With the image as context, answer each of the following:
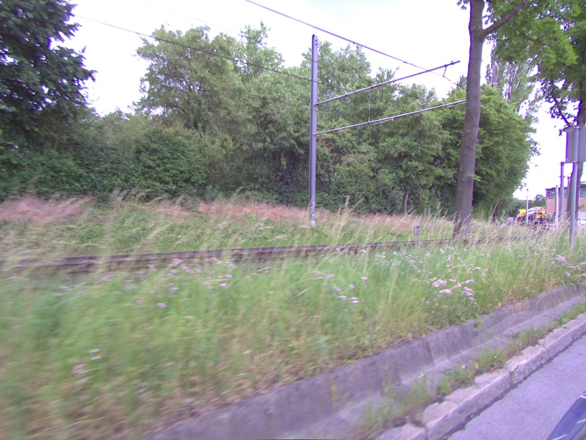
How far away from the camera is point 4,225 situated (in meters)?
11.6

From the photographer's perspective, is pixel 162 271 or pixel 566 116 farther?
pixel 566 116

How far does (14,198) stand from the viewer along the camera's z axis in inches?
534

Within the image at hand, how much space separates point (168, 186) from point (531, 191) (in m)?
75.0

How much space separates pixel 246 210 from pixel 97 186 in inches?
279

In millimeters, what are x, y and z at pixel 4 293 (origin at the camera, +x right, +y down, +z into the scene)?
(-5280, 1295, 6781)

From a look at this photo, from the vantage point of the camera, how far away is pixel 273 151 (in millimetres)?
22319

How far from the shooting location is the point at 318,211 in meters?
23.4

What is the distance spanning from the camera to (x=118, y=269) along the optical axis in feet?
32.4

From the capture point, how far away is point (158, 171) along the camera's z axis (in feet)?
56.1

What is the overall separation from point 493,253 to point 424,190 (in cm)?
2587

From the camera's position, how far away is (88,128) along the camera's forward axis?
17.0 meters

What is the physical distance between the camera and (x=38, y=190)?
14014 mm

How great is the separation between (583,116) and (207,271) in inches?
546

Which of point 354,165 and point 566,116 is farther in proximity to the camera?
point 354,165

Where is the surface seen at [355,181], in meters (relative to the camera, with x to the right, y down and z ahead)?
(4.32, -2.56, 25.13)

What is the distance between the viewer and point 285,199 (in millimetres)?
22666

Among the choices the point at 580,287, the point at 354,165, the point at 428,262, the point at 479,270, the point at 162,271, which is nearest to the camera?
the point at 428,262

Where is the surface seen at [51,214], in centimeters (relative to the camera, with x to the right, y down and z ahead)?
(-856, -19, 1305)

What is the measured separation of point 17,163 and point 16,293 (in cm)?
929

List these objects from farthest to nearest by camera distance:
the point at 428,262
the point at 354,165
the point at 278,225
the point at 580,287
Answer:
the point at 354,165, the point at 278,225, the point at 580,287, the point at 428,262

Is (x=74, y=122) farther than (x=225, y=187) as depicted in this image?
No

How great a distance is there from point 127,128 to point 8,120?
14.3 ft
